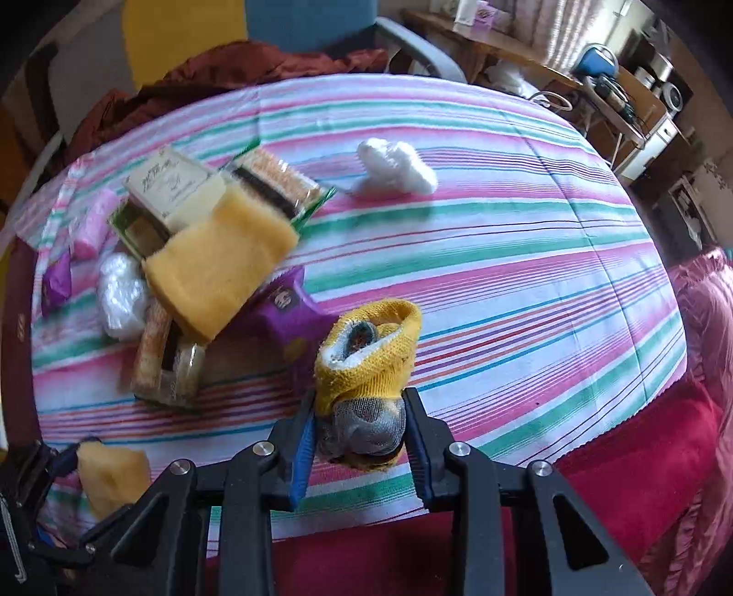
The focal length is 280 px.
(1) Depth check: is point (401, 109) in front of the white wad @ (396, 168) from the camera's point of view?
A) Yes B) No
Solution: B
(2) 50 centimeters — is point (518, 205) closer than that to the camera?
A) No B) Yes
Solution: B
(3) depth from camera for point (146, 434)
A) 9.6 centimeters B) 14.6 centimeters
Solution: B
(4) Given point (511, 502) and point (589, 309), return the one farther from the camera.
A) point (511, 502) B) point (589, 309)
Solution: B
